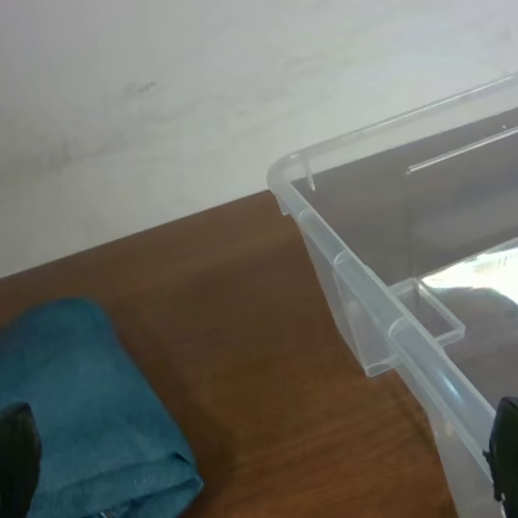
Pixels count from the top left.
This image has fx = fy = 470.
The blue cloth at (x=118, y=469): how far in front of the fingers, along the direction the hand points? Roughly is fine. Ignoring sideways offset, the blue cloth at (x=118, y=469) is ahead of the fingertips along the tool axis by 10 centimetres.
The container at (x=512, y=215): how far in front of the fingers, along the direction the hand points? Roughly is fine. Ignoring sideways offset, the container at (x=512, y=215) is ahead of the fingertips along the tool axis by 28 centimetres.
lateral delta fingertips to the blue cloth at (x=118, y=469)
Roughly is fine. Centering the tool tip on the blue cloth at (x=118, y=469) calls for a sideways translation of 8 centimetres to the left.
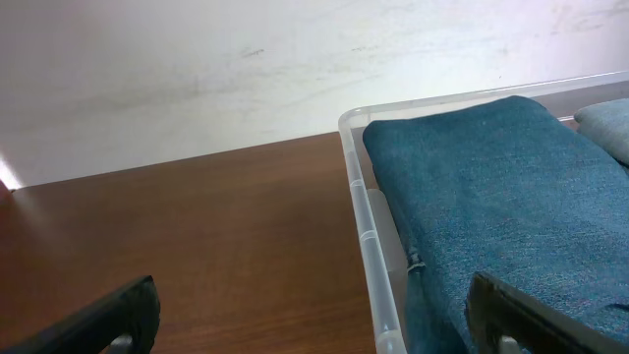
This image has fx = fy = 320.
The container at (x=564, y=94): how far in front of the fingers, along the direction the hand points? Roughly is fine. Ignoring sideways offset, the container at (x=564, y=94) is ahead of the fingertips along the tool axis by 24 centimetres.
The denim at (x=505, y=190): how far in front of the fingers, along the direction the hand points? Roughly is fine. Ignoring sideways offset, the denim at (x=505, y=190) is ahead of the fingertips along the tool axis by 11 centimetres.
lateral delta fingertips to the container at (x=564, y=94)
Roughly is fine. Centering the tool tip on the container at (x=564, y=94) calls for a sideways translation of 24 centimetres to the right.
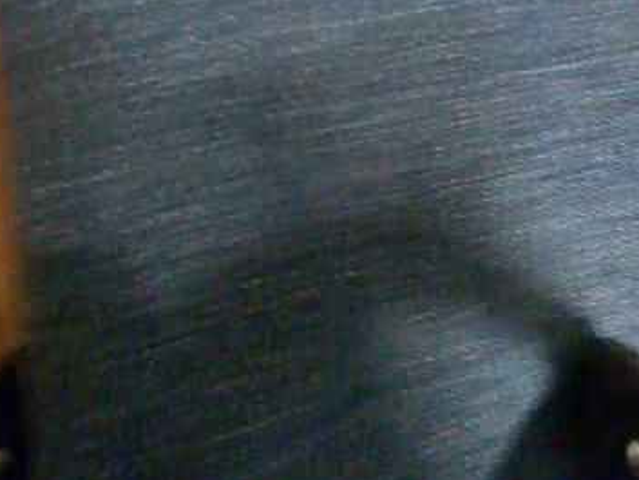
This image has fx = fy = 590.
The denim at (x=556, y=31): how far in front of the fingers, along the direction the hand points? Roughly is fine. Ignoring sideways offset, the denim at (x=556, y=31) is ahead of the fingertips along the tool axis by 3 centimetres.
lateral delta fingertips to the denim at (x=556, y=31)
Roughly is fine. Centering the tool tip on the denim at (x=556, y=31) calls for a sideways translation of 4 centimetres to the right.
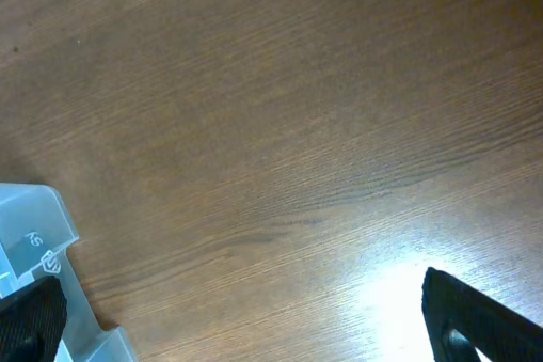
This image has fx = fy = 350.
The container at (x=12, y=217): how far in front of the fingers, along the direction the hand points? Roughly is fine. Ignoring sideways offset, the container at (x=12, y=217) is ahead of the fingertips along the tool axis by 16 centimetres.
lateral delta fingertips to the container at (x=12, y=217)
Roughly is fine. Centering the tool tip on the container at (x=12, y=217) calls for a sideways translation of 17 centimetres to the left.
